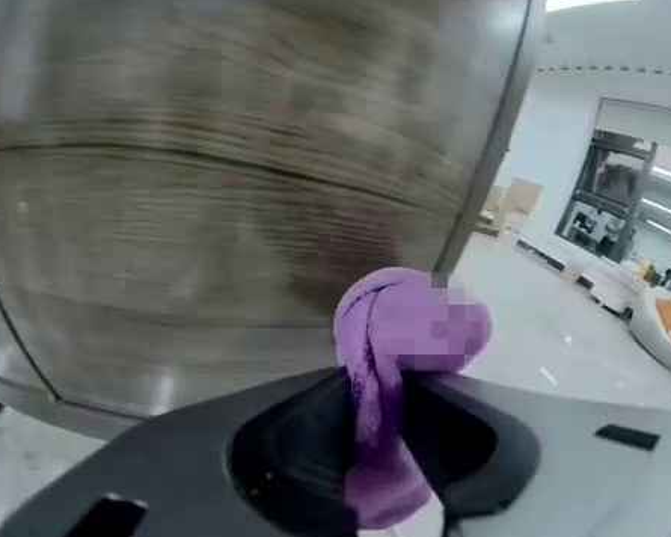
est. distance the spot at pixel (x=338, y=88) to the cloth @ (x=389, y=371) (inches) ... 5.0
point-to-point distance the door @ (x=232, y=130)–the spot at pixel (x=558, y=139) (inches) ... 166.6
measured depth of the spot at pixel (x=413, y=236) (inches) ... 5.5
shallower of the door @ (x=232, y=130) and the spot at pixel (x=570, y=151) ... door @ (x=232, y=130)
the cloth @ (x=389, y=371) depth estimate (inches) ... 3.4
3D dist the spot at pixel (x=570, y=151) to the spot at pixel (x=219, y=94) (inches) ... 162.9
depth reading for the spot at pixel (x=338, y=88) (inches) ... 3.5
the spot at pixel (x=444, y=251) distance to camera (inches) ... 5.9
